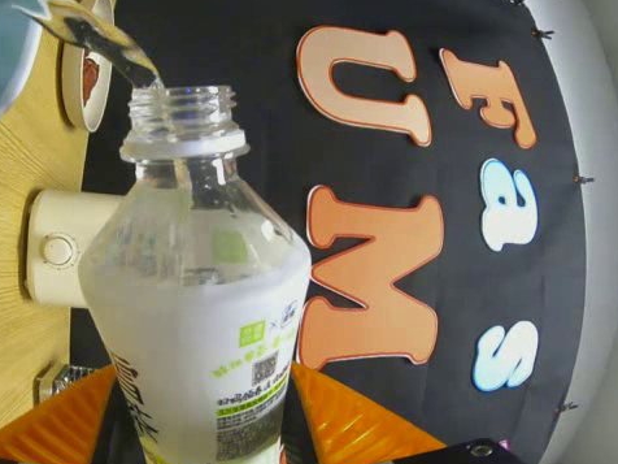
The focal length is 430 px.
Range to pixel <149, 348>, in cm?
About 8.6 cm from the camera.

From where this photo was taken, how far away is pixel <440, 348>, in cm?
73.3 cm, roughly.

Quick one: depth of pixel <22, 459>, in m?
Around 0.071 m.

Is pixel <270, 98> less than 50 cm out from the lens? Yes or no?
no

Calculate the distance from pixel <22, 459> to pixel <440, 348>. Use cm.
It comes to 75.4 cm.

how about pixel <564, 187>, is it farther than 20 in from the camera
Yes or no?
yes

